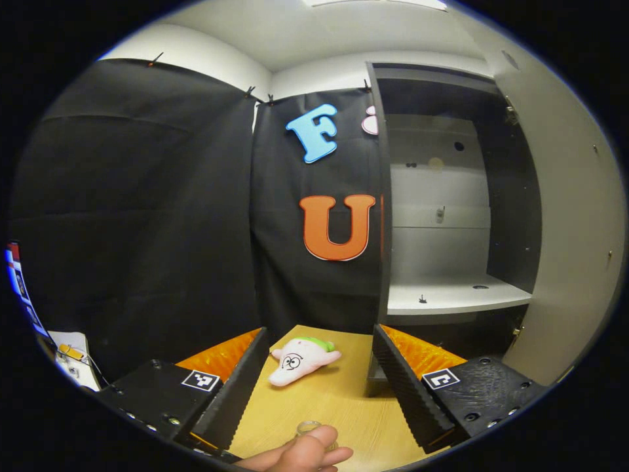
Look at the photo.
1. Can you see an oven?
no
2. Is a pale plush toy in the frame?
yes
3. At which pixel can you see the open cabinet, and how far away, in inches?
(451,216), 18.6 inches
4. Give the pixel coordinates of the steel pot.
This photo doesn't show any steel pot.
